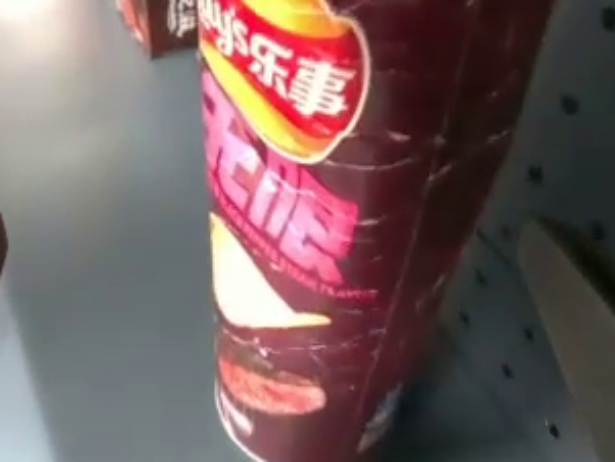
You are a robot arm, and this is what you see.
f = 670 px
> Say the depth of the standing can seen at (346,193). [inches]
5.1 inches
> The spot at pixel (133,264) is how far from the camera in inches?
11.5 inches
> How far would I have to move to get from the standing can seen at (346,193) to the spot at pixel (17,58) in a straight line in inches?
12.7 inches
